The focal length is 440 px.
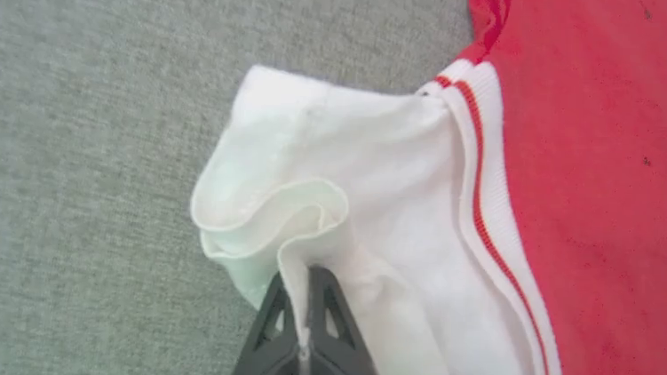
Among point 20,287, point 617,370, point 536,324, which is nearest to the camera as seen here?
point 20,287

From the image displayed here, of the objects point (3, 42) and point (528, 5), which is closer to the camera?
point (3, 42)

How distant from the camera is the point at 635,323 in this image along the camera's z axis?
0.149 metres

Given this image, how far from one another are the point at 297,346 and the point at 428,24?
10.4 centimetres

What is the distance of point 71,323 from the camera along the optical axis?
0.309 feet

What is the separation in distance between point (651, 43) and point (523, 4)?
6.8cm

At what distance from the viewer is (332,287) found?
90 mm

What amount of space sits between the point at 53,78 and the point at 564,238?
0.490ft

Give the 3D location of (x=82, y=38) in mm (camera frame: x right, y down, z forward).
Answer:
(-58, -34, 101)

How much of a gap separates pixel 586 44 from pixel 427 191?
0.093 m

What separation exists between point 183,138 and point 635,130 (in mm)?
157

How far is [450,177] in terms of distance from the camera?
0.391ft

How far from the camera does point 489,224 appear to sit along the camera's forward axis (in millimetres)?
124

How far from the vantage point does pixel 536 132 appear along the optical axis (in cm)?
14.3

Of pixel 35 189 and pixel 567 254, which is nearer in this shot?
pixel 35 189

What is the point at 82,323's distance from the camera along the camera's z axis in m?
0.095

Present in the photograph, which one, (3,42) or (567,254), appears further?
(567,254)

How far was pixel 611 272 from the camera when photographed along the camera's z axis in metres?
0.148

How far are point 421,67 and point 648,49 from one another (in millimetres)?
107

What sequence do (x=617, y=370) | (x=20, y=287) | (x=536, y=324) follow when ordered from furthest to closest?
(x=617, y=370) → (x=536, y=324) → (x=20, y=287)

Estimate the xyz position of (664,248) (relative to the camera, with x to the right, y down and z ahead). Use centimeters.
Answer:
(12.1, 2.2, 15.8)

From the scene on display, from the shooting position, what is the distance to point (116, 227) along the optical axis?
0.323 feet

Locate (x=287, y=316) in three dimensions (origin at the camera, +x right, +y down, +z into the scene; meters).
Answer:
(-0.009, 0.025, 0.083)
